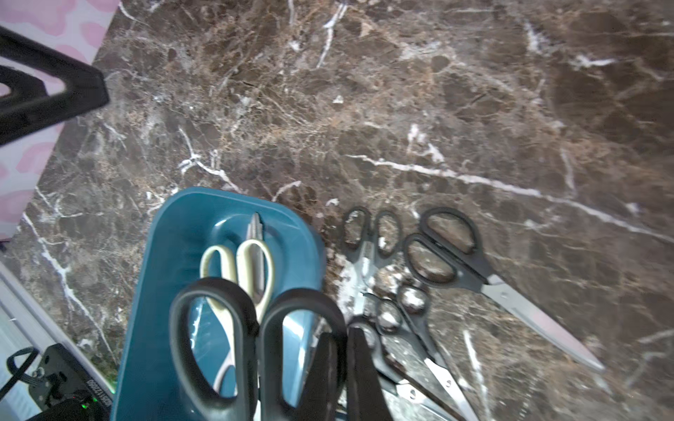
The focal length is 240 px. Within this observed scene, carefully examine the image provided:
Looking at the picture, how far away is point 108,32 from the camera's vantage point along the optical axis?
33.8 cm

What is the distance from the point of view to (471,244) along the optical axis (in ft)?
0.694

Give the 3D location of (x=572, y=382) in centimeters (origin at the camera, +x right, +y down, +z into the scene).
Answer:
(18.9, 12.7, 18.7)

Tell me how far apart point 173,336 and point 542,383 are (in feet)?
0.878

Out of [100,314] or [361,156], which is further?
[100,314]

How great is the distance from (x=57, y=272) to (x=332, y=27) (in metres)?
0.473

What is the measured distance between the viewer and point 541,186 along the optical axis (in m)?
0.202

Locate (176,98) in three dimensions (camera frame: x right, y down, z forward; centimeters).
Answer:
(-20.1, -13.3, 30.1)

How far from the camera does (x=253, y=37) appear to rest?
0.281 meters

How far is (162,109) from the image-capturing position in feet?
0.999

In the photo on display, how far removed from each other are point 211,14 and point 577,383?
1.678 feet

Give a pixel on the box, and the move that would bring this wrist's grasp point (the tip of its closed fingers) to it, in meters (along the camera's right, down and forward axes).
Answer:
(174, 237), offset (-0.156, -0.026, 0.135)

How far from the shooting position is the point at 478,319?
0.206 metres

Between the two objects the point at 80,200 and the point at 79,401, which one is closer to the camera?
the point at 79,401

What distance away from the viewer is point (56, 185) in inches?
13.37

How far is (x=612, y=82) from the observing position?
19.6cm

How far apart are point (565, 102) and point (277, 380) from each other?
0.288m

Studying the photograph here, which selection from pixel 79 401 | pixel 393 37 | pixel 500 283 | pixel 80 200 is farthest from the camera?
pixel 80 200
